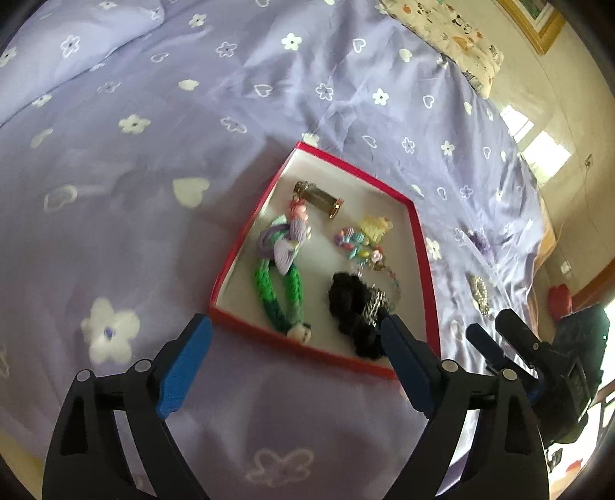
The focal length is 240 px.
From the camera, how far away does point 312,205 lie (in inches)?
11.13

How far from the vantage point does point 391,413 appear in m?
0.14

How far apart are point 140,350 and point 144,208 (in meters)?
0.12

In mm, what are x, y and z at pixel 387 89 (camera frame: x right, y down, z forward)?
(214, -388, 434)

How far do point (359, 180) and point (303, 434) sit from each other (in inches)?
13.48

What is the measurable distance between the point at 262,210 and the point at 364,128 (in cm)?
36.6

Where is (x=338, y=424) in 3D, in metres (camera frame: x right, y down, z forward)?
(0.027, 0.110, 0.123)

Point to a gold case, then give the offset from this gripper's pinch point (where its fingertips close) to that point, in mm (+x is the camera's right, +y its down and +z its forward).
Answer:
[316,198], offset (23, -97, 133)

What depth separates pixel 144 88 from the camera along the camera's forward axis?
254 mm

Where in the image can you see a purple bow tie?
(286, 246)

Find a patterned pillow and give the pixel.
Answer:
(454, 34)

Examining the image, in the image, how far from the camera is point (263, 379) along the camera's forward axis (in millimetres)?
132

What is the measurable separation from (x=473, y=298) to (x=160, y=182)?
510 millimetres

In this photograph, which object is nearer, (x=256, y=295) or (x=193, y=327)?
(x=193, y=327)

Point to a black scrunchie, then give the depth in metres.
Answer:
[348, 307], 0.194 metres

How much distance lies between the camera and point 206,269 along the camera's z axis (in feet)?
0.57

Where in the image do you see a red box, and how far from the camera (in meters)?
(418, 239), 0.303 meters

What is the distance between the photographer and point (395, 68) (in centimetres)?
40.5

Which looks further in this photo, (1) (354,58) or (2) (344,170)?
(1) (354,58)

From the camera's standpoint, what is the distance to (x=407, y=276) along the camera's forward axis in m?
0.27

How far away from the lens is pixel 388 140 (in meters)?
0.48

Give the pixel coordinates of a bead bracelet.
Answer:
(355, 244)

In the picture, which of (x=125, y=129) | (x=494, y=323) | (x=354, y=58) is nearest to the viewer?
(x=125, y=129)
